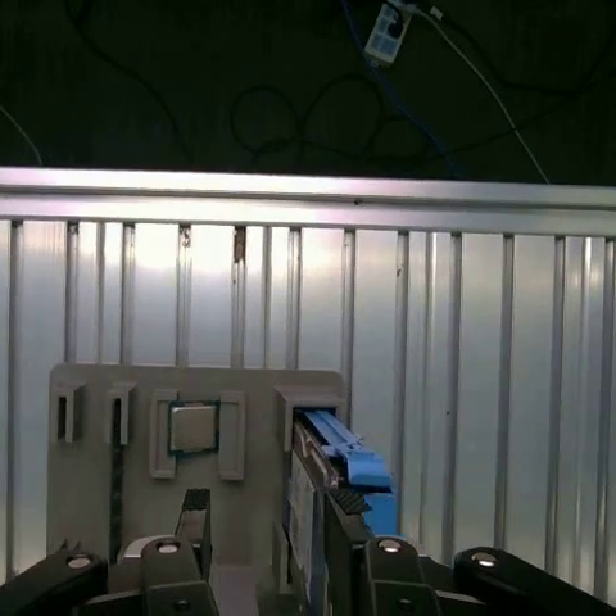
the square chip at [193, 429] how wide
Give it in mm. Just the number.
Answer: 32
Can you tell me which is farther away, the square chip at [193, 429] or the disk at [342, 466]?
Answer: square chip
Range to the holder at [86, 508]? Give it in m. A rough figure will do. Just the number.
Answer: 0.36
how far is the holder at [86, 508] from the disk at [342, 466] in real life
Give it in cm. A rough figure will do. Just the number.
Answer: 21
